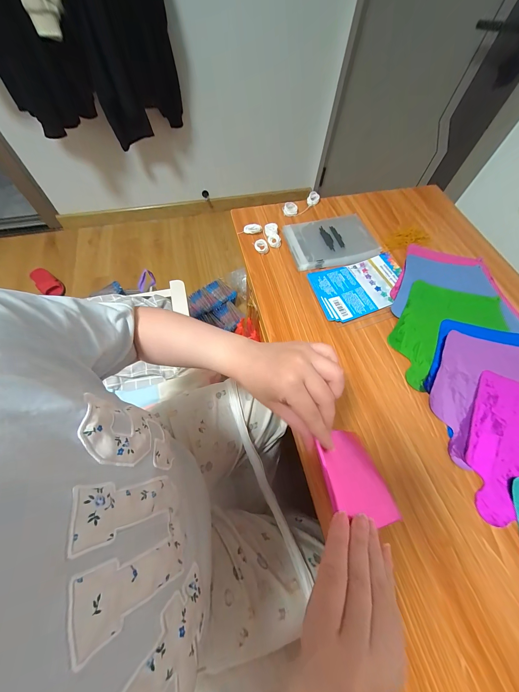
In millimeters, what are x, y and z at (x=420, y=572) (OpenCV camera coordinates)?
(189, 265, 292)

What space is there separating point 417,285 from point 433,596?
0.47 m

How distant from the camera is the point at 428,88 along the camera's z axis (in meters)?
1.13

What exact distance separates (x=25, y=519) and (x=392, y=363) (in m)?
0.47

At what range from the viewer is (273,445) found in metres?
0.65

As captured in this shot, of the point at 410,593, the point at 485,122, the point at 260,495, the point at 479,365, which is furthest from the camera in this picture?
the point at 485,122

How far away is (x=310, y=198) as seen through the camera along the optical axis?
2.060 ft

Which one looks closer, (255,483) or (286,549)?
(286,549)

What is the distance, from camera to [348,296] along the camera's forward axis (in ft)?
1.57

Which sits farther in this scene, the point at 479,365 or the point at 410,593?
the point at 479,365

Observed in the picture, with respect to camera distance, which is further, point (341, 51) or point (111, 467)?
point (341, 51)

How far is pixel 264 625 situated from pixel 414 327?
56.9 cm

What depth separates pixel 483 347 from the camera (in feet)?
1.46

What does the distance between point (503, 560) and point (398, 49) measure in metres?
1.61

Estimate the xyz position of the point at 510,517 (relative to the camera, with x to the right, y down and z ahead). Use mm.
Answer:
(325, 222, 323)

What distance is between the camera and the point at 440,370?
41.5 cm

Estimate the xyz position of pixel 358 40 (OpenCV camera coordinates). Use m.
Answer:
(0.474, -1.463, 1.196)

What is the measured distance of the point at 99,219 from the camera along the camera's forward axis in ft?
5.23

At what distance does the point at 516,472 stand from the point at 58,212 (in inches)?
86.56

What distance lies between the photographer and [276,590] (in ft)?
1.45

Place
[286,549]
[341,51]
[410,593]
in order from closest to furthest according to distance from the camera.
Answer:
1. [410,593]
2. [286,549]
3. [341,51]

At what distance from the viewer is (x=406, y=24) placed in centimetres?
89.2

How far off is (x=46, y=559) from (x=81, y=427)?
89 mm
